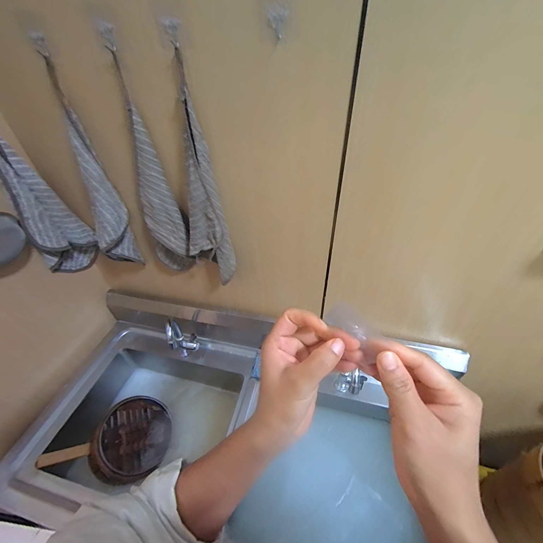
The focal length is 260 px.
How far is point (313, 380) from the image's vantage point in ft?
0.714

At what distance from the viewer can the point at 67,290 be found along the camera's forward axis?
718 mm

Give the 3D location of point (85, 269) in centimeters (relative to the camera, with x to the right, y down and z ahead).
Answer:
(-52.2, -0.4, 74.2)

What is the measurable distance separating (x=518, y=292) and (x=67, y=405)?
3.422 ft

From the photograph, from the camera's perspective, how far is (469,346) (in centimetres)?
60.7

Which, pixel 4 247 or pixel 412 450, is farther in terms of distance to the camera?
pixel 4 247

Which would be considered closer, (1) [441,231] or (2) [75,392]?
(1) [441,231]

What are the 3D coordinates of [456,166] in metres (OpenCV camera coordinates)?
(0.293, -0.166, 0.418)

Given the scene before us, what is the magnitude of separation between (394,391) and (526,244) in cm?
43.0

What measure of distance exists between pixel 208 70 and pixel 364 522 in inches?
35.42

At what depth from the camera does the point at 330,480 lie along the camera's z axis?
0.618 meters

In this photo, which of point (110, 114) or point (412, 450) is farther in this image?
point (110, 114)

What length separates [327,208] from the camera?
1.601ft

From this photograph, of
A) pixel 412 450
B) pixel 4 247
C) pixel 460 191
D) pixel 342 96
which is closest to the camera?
pixel 412 450

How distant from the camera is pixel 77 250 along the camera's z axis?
68.4 cm

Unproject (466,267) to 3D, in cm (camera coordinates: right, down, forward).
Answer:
(37.0, -0.8, 49.9)

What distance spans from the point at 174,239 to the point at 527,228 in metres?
0.633

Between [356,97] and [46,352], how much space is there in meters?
0.915

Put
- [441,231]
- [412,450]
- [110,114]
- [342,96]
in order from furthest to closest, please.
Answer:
[110,114]
[441,231]
[342,96]
[412,450]

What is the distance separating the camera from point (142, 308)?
2.791 ft

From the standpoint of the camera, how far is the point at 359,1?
0.310 metres

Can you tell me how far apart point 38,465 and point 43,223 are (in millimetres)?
535

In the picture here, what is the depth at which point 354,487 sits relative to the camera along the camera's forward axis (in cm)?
60.0
